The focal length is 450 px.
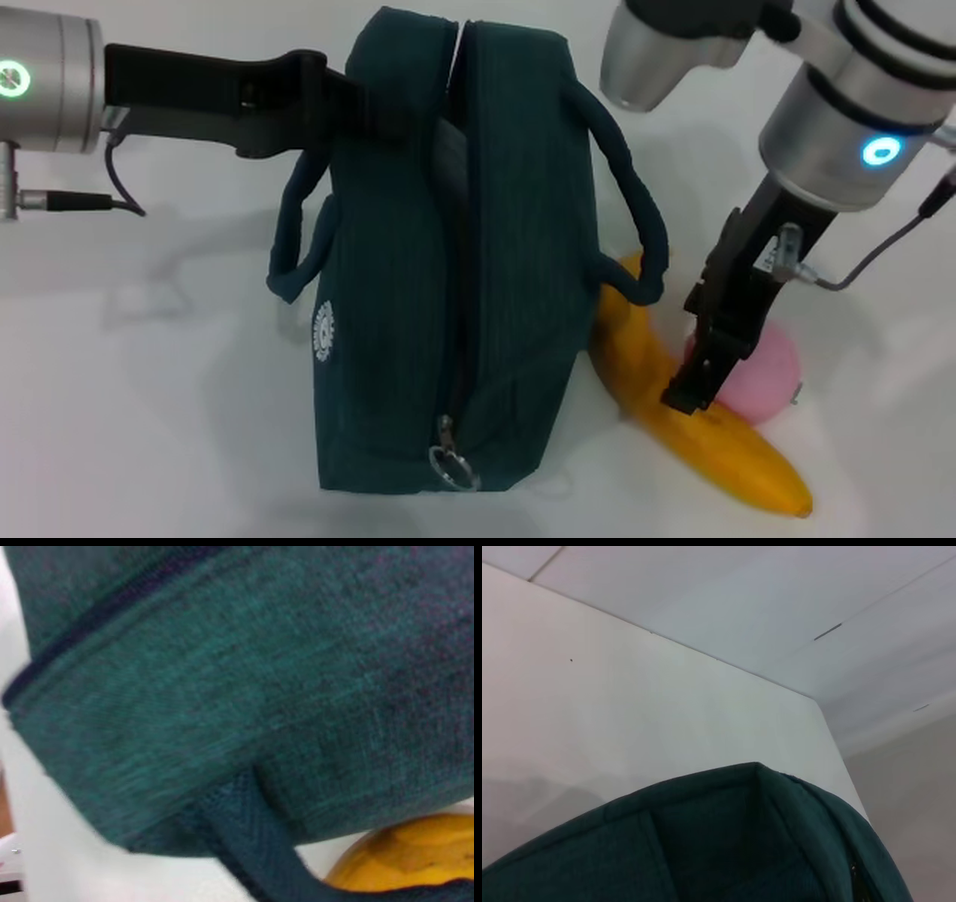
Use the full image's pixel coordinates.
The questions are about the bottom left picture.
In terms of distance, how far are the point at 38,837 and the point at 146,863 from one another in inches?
2.98

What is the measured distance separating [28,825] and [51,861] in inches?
1.16

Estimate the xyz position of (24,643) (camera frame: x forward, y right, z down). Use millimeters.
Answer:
(331, -159, -60)

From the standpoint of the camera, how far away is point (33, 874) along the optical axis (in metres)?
0.290

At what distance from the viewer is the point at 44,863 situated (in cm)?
29.0

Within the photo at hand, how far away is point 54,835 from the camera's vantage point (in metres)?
0.293

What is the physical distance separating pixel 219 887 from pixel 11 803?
15.2 centimetres

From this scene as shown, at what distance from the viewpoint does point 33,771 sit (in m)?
0.306

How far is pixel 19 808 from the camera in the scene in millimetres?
302

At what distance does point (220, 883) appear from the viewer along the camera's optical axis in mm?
268

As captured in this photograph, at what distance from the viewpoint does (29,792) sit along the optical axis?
30.3 cm

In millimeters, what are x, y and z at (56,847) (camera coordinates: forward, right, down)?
(291, -119, 78)

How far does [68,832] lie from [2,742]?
0.271 ft

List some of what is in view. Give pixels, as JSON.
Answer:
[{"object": "bag", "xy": [222, 679]}]

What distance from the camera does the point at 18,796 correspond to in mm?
304
